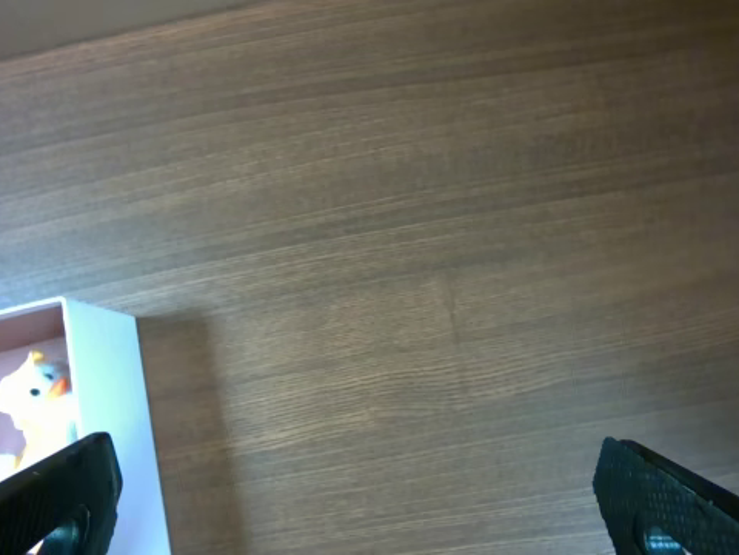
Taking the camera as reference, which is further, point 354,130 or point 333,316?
point 354,130

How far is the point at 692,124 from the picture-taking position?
418 millimetres

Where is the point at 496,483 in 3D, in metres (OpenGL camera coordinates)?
(0.092, -0.149, -0.361)

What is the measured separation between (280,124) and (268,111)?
17mm

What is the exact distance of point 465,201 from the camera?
0.41 m

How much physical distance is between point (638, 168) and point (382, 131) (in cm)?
21.4

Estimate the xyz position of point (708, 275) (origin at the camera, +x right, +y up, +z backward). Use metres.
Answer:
(0.267, 0.002, -0.389)

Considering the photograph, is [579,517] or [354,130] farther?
[354,130]

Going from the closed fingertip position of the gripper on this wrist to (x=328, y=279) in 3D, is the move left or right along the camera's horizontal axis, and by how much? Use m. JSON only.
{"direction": "left", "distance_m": 0.032}

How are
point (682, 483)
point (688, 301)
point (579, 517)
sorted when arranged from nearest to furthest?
point (682, 483) < point (579, 517) < point (688, 301)

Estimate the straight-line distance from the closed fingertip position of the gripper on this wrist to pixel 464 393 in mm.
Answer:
294

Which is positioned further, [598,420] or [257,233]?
[257,233]

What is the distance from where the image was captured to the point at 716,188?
0.41 metres

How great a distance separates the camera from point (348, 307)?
1.289ft

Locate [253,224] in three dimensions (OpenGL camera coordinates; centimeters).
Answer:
(-9.6, 4.4, -41.1)

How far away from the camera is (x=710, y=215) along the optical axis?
15.74 inches

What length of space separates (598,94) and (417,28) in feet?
0.55

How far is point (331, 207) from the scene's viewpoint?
41.2cm

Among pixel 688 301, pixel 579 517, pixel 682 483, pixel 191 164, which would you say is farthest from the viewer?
pixel 191 164

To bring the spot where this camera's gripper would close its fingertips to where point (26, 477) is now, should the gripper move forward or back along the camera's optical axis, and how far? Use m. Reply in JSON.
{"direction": "back", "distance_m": 0.023}

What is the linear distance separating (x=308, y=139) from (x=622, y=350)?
304 millimetres

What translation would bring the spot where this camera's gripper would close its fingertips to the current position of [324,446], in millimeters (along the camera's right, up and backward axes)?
(-34, -91, -276)

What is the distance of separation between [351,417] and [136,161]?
0.925 ft

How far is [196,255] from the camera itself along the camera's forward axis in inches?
16.00

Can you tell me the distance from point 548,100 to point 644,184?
0.346 feet

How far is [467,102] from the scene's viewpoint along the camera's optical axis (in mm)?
429

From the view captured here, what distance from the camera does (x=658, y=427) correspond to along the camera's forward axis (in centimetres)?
36.6
